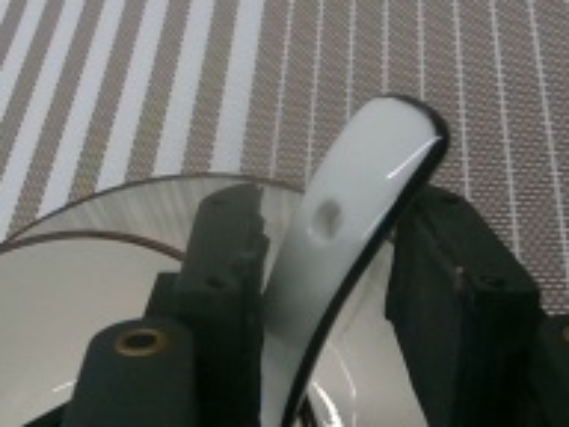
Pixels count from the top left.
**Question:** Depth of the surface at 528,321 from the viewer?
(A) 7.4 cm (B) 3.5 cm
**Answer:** (A) 7.4 cm

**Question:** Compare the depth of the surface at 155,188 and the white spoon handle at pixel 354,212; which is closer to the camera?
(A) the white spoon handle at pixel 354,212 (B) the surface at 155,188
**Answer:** (A) the white spoon handle at pixel 354,212

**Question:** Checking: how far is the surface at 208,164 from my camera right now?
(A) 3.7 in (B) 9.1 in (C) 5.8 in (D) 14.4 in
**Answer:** (B) 9.1 in

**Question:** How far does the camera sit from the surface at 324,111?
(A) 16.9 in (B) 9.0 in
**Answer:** (B) 9.0 in

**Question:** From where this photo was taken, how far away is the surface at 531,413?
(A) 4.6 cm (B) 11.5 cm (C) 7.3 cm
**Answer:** (C) 7.3 cm

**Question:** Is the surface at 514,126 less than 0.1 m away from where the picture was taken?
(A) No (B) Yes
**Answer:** (A) No

